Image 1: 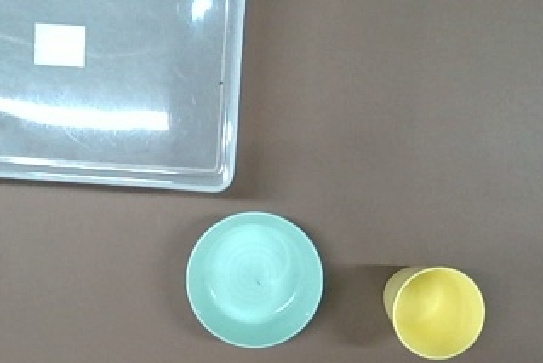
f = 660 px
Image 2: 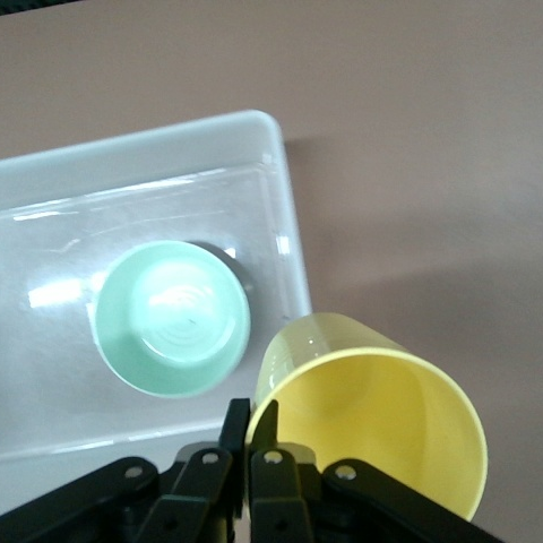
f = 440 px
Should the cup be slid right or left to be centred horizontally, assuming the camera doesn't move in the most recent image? right
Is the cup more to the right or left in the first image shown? right
